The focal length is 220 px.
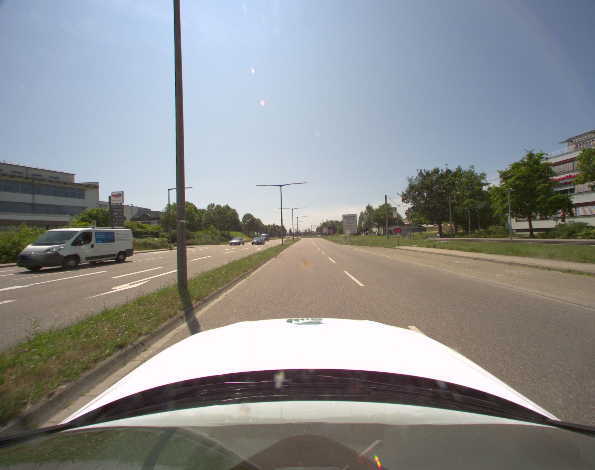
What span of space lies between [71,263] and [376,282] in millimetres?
14770

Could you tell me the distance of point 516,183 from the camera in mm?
26975

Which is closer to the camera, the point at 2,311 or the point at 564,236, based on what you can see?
the point at 2,311

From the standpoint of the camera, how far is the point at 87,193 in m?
50.8

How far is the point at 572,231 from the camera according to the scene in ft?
77.2

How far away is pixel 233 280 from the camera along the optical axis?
7.37 m

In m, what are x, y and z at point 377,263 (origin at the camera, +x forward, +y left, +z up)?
(11.94, -4.08, -1.60)

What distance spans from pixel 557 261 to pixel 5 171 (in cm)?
7908

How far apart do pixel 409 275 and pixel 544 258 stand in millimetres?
6767

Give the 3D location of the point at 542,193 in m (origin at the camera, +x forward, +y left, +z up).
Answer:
(25.64, -27.73, 4.60)

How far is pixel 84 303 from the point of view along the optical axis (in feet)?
17.3

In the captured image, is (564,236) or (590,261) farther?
(564,236)

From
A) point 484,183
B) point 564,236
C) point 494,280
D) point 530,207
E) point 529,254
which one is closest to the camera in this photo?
point 494,280

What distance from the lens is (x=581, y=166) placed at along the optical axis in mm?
20146

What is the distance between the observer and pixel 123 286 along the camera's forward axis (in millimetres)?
6932

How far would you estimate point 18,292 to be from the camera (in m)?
6.51

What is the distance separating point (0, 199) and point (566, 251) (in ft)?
245

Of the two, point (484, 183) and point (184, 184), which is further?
point (484, 183)

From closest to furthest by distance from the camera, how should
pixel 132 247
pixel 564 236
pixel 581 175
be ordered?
pixel 132 247
pixel 581 175
pixel 564 236

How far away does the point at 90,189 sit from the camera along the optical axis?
51.2 meters

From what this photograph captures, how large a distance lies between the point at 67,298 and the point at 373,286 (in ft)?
26.5

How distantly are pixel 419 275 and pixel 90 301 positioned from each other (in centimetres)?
981

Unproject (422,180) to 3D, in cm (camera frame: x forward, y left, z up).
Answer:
(4181, -2261, 976)
